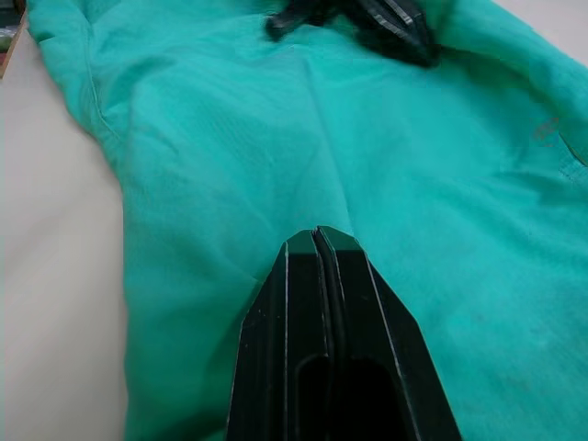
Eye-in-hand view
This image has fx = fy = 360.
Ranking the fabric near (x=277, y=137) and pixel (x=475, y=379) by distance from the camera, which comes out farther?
The farther one is the fabric near (x=277, y=137).
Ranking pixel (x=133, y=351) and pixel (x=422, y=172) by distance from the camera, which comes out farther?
The farther one is pixel (x=422, y=172).
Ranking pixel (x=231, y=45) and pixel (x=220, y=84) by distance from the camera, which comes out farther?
The farther one is pixel (x=231, y=45).
